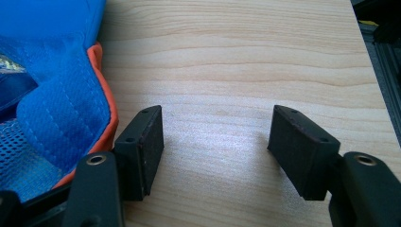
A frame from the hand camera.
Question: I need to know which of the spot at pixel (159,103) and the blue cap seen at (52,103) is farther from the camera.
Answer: spot at pixel (159,103)

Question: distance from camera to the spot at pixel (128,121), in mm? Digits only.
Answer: 113

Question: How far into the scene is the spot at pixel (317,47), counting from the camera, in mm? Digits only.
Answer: 144

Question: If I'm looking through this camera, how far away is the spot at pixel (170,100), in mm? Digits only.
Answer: 123

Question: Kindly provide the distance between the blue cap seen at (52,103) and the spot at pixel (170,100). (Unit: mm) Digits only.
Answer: 58

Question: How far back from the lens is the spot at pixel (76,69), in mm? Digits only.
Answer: 91

